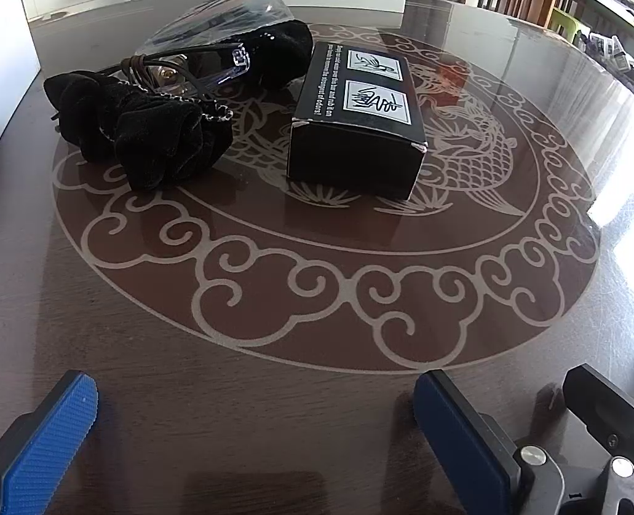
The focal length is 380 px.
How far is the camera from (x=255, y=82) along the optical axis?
217mm

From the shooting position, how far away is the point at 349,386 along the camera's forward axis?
0.386 feet

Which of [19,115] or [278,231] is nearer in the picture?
[278,231]

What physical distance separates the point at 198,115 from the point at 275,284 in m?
0.072

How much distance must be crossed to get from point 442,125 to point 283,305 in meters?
0.165

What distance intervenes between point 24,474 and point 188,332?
2.88 inches

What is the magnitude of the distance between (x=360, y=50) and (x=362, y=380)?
180mm

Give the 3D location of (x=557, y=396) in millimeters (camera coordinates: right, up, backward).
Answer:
(100, -53, -123)

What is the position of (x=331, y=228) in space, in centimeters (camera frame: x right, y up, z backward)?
(0.6, 1.2, -15.7)

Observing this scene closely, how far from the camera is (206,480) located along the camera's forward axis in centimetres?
9.3

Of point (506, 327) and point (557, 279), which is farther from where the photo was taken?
point (557, 279)

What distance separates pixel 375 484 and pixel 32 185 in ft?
0.662

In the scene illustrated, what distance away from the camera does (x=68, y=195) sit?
15.0 centimetres

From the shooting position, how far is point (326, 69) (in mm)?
176

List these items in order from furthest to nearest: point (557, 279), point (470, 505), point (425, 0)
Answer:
point (425, 0) > point (557, 279) > point (470, 505)

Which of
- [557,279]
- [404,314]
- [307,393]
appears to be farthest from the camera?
[557,279]

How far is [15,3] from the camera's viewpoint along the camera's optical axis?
173 millimetres

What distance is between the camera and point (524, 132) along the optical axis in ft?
0.793

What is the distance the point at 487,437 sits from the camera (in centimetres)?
7.7

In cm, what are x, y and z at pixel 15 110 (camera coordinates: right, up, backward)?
(-21.2, 11.1, -19.5)

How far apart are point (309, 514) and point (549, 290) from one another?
0.459 feet

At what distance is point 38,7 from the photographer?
1.629 m

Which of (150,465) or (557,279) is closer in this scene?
(150,465)
